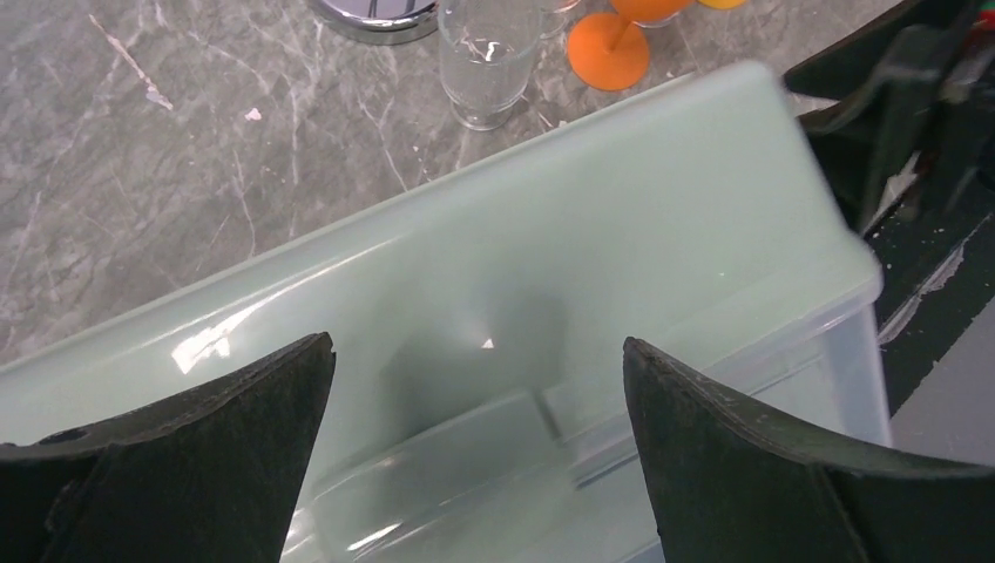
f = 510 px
[INFO] forward fingertip travel left to the pale plastic box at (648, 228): 62 millimetres
[INFO] lateral gap from the jaws to the pale plastic box: Right by 65 millimetres
